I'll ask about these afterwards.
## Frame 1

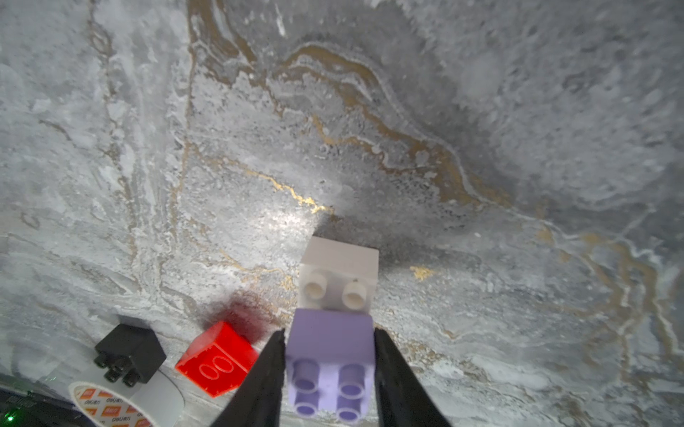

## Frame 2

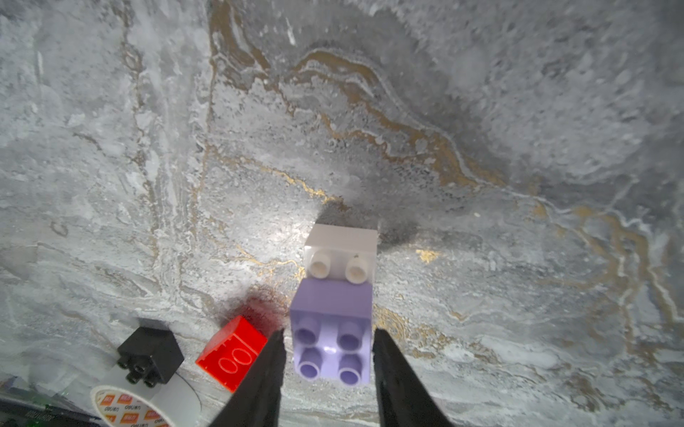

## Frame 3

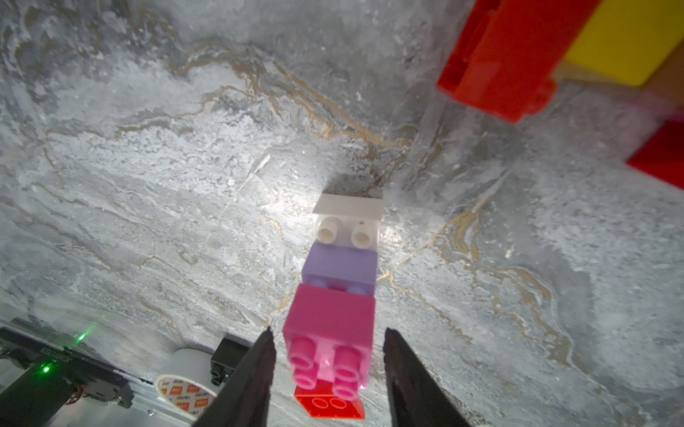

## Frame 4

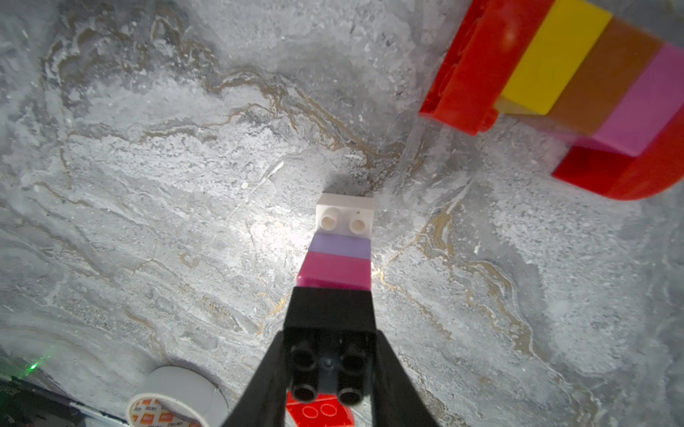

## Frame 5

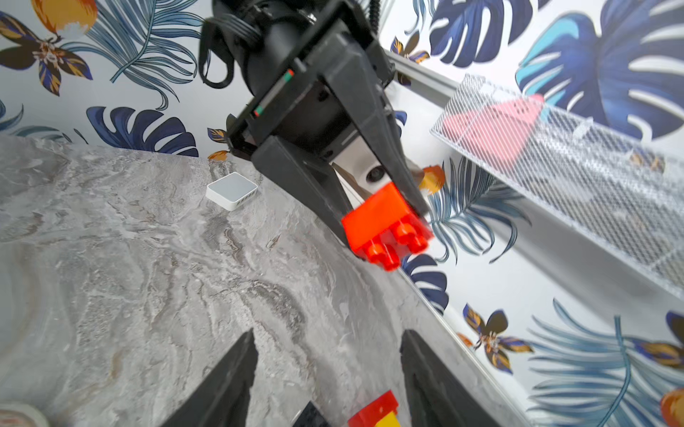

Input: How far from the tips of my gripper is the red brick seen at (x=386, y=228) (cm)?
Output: 5.0
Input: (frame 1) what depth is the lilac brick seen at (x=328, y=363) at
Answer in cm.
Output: 7.9
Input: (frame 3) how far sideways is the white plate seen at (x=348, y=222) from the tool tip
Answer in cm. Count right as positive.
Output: +0.6
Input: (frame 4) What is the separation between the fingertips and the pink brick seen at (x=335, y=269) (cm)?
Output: 2.8
